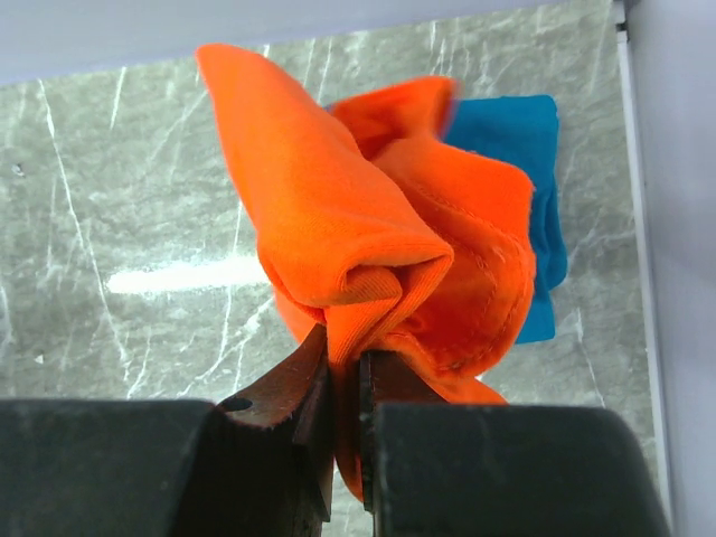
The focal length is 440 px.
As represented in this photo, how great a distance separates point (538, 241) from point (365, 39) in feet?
0.818

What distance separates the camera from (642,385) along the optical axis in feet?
1.321

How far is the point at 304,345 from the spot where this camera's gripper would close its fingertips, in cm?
4.2

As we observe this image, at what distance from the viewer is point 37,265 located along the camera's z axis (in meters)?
0.452

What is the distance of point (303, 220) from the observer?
4.31 inches

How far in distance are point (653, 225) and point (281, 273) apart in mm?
416

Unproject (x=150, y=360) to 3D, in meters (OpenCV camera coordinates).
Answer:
(-0.219, 0.096, 0.442)

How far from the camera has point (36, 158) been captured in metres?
0.450

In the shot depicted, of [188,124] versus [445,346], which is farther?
[188,124]

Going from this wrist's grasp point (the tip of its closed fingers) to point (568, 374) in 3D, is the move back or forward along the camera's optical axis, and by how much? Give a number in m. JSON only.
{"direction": "forward", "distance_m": 0.258}

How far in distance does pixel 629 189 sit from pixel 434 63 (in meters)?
0.215

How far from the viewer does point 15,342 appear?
45.5cm

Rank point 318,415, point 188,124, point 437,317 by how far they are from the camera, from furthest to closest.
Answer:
point 188,124 → point 437,317 → point 318,415

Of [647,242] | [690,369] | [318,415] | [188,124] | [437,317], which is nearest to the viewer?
[318,415]

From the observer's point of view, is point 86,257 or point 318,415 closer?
point 318,415

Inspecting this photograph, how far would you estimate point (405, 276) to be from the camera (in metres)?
0.113

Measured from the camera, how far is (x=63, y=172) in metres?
0.447

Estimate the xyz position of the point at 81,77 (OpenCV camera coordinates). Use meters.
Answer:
(-0.292, -0.193, 0.444)

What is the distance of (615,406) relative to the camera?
0.405m

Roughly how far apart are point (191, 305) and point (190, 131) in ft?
0.570

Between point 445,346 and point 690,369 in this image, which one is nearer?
point 445,346

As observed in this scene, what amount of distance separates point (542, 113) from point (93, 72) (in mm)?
437

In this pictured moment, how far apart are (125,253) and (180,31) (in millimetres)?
219

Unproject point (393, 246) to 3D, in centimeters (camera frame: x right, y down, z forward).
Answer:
(0.6, -0.5, 10.7)

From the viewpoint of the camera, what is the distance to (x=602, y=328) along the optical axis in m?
0.405

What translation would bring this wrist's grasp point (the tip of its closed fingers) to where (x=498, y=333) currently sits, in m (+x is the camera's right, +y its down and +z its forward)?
(0.046, 0.002, -0.013)

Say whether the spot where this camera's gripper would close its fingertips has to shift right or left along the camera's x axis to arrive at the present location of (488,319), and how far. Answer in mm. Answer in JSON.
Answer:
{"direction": "right", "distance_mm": 43}
